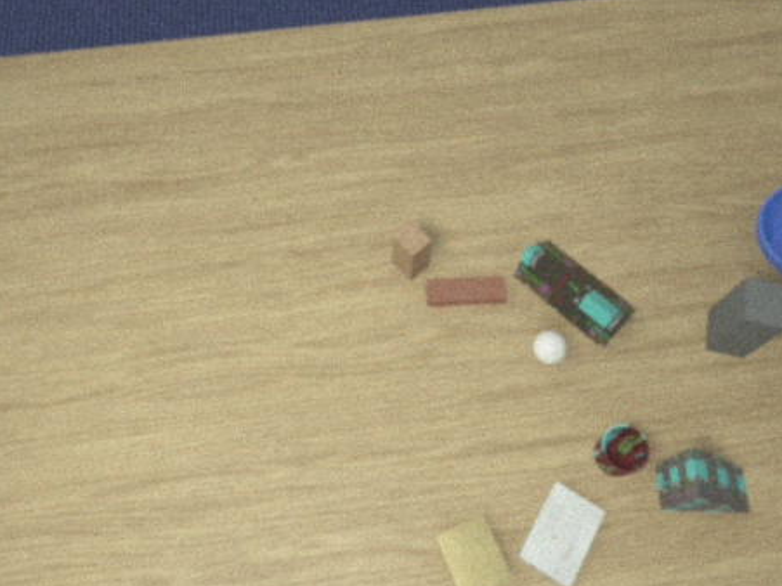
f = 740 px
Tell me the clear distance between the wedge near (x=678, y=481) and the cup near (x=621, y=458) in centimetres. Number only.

2.1

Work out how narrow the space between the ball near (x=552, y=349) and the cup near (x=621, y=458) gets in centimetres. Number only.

10.2

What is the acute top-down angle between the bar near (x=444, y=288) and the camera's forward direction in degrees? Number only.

86

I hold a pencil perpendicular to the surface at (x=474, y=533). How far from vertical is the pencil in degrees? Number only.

0

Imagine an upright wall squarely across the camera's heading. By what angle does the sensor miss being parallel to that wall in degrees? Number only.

69

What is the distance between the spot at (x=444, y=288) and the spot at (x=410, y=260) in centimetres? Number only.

6.9

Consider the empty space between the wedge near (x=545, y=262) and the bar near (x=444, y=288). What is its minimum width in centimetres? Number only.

1.7

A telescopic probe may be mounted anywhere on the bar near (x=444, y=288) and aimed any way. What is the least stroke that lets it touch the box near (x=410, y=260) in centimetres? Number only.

1.6

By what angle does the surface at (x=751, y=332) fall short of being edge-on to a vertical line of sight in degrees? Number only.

0

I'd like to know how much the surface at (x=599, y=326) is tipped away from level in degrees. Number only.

90

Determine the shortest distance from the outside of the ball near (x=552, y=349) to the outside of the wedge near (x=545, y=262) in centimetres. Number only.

3.3

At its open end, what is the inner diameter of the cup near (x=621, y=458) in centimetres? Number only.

5.2

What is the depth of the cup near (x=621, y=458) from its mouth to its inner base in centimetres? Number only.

4.4

